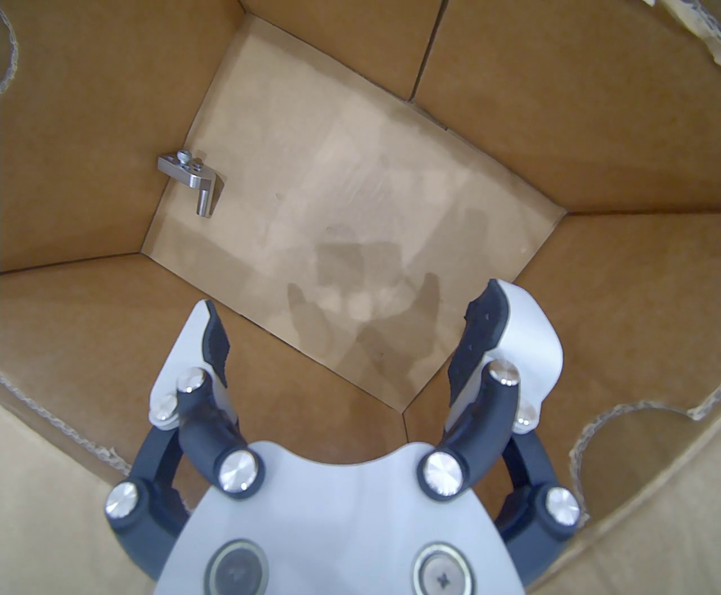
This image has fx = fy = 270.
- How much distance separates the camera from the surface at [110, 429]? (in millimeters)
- Seen from the camera, the surface at [110, 429] lies at a depth of 115 mm.
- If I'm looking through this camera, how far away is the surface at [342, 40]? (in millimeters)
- Along the camera's viewing axis, the surface at [342, 40] is 165 mm out.
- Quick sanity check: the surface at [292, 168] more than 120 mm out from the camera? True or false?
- true
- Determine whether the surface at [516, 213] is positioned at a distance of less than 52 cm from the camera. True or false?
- true
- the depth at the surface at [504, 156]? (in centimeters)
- Seen from the camera, the surface at [504, 156] lies at a depth of 18.6 cm.
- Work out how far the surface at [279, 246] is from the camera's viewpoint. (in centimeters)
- The depth of the surface at [279, 246] is 23.0 cm.
